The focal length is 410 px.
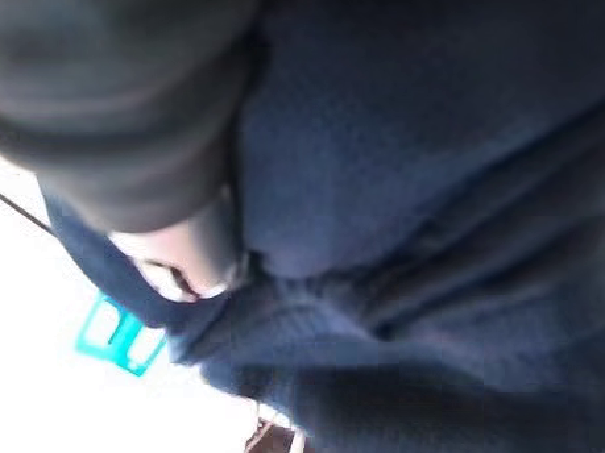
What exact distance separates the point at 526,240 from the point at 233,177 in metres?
0.05

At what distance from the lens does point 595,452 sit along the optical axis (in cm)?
8.8

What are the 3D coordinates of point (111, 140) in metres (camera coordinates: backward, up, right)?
(-0.059, 0.012, -0.028)

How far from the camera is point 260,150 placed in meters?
0.07

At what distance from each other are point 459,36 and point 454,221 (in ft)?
0.10

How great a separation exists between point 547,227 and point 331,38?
0.156ft

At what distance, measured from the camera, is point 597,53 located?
0.210ft

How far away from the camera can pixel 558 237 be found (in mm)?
74

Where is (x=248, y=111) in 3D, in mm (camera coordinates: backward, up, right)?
(-70, 20, -9)

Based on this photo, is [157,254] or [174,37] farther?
[157,254]

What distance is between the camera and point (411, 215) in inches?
2.91

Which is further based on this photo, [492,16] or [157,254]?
[157,254]

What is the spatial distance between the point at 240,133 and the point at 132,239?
0.03 metres

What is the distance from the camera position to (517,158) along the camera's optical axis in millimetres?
68

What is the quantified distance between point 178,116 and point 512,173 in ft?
0.18

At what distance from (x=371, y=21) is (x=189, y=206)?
0.04 meters

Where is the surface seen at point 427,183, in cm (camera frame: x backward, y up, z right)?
(-6.8, 0.7, 2.0)

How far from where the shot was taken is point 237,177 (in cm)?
7.9

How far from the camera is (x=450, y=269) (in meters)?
0.07

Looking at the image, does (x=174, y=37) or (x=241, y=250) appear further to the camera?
(x=241, y=250)

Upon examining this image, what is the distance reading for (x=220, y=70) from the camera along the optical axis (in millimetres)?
63
